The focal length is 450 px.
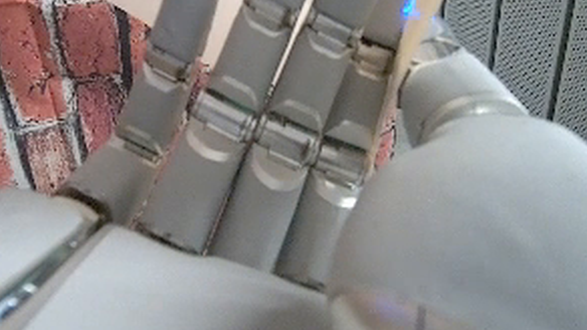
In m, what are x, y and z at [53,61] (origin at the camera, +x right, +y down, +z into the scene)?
(-0.266, -0.106, 0.475)

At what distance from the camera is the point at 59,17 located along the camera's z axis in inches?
17.72

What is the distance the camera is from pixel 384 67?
0.12 meters

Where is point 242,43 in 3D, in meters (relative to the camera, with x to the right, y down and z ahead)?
(-0.013, -0.028, 0.110)

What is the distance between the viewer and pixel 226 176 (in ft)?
0.36

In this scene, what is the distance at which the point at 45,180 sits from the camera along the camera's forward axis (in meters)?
0.52

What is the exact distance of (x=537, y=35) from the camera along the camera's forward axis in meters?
1.22

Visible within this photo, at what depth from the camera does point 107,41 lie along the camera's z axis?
48.6cm

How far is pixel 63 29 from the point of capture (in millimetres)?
459

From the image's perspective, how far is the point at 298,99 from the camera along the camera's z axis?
0.11 m

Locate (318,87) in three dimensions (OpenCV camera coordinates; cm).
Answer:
(0.6, -1.8, 11.4)

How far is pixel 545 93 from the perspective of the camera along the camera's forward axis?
1241 millimetres
